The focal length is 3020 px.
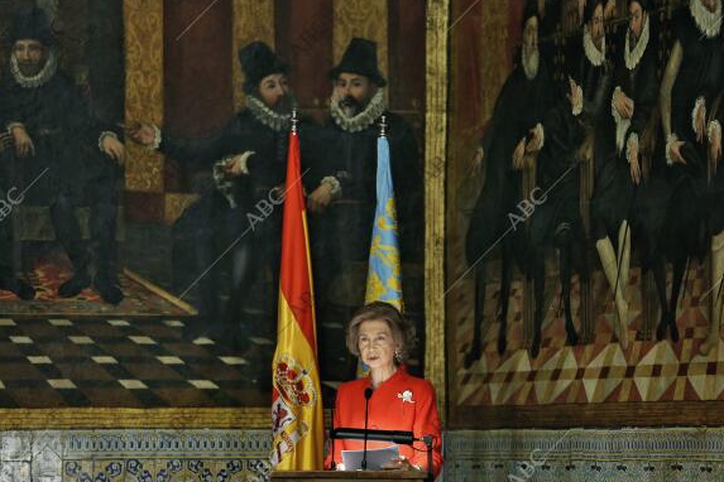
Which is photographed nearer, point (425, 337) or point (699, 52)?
point (699, 52)

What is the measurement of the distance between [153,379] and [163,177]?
58.2 inches

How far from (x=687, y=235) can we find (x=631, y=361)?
1.13m

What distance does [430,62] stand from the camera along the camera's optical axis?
21.5 metres

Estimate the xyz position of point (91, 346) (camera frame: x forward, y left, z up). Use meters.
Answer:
(20.41, 1.83, -0.71)

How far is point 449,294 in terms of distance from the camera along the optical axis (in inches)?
830

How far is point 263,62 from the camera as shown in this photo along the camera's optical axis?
21485mm

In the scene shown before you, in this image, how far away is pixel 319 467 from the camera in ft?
64.3

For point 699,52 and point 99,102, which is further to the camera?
point 99,102

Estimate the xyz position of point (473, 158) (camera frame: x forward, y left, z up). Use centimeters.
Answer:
(2070, -76, 57)

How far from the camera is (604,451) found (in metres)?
17.0

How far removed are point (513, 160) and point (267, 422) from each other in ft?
8.44

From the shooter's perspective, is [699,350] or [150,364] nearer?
[699,350]

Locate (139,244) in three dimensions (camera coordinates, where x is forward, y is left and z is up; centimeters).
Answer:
(2083, 154, -2)

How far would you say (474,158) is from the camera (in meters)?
20.7

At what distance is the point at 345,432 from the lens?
50.2ft

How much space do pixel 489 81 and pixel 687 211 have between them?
471 centimetres

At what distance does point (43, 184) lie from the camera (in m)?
20.6

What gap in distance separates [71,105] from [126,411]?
2.21 metres

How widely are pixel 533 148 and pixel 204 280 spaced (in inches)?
113

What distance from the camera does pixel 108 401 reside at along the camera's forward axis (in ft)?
66.5
